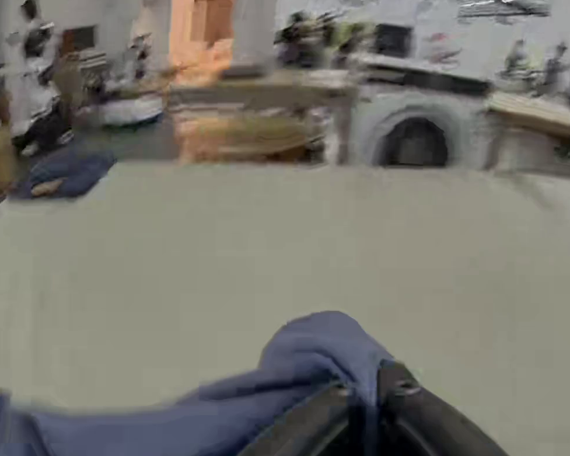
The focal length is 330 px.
**what depth is the spot at [393, 114] at
Use meters. Round it.**
1.21 meters

**As seen in the photo, which lies farther from the camera: the spot at [126, 253] or the spot at [415, 87]?**
The spot at [415, 87]

**Do you think the spot at [217, 104] or the spot at [133, 18] is closer to the camera?**
The spot at [217, 104]

